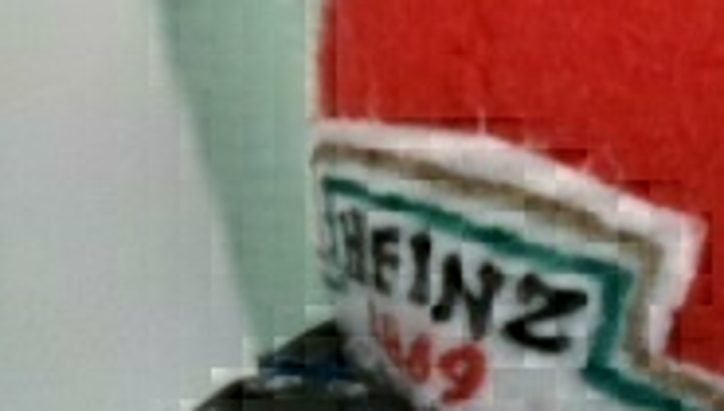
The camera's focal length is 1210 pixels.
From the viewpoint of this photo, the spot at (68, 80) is 33.5 centimeters away.
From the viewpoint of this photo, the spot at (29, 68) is 33.5 centimeters away.
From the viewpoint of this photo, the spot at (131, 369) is 33.5 centimeters away.
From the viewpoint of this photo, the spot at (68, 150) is 33.7 centimeters away.
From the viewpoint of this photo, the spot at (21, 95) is 33.5 centimeters away.
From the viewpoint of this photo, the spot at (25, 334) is 33.5 centimeters away.
